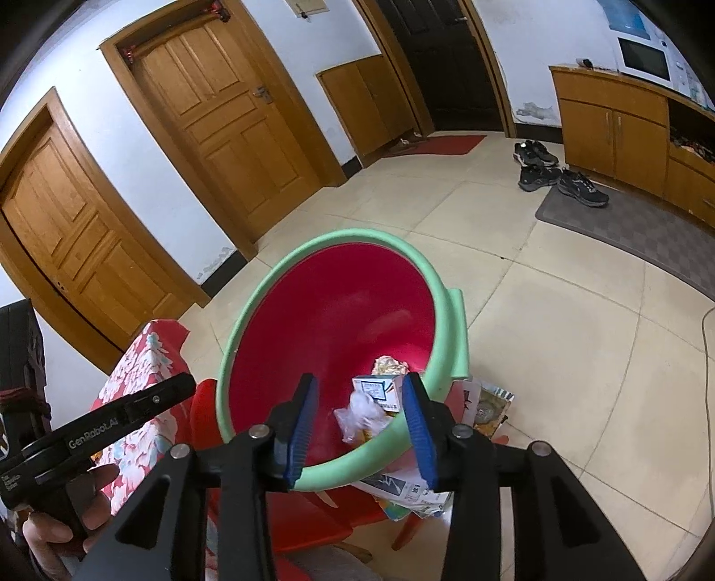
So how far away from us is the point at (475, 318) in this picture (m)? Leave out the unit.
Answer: 0.773
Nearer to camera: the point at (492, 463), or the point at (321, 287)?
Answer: point at (492, 463)
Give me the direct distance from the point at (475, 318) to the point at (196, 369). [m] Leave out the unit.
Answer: 1.320
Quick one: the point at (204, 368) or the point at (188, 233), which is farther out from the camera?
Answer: point at (188, 233)
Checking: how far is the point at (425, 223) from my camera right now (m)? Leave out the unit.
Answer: 1.189
